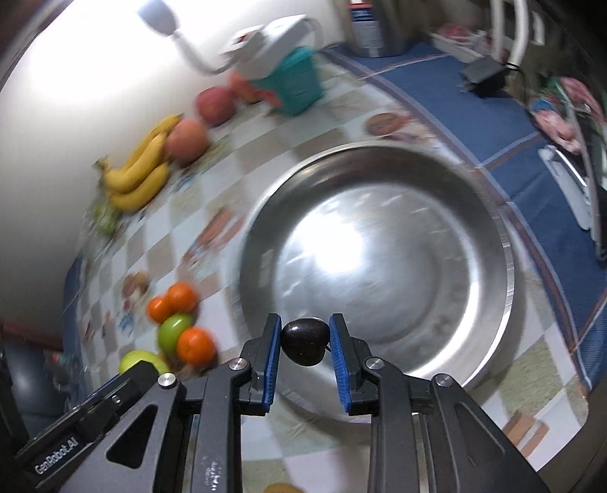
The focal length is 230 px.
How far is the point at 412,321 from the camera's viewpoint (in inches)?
6.56

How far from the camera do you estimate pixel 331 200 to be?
0.22m

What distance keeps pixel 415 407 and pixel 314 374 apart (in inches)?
4.95

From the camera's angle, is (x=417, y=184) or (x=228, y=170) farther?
(x=228, y=170)

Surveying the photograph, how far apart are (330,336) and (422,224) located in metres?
0.14

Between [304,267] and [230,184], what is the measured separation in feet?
0.51

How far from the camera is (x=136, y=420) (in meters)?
0.04

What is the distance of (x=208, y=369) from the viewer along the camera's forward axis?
21.7 centimetres

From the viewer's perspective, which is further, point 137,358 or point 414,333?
point 414,333

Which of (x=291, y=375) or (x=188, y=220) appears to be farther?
(x=188, y=220)

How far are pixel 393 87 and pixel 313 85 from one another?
0.12 m

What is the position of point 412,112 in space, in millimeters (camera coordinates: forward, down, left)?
(219, -181, -135)

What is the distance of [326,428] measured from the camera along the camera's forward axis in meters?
0.16

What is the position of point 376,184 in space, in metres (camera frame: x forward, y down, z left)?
(0.206, -0.073, -0.071)

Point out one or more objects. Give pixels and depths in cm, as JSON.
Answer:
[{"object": "small dark plum", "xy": [304, 341], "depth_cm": 11.0}]

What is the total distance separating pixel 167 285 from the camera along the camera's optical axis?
27.1 cm

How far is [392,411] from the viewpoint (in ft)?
0.17

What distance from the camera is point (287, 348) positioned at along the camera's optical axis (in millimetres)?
112
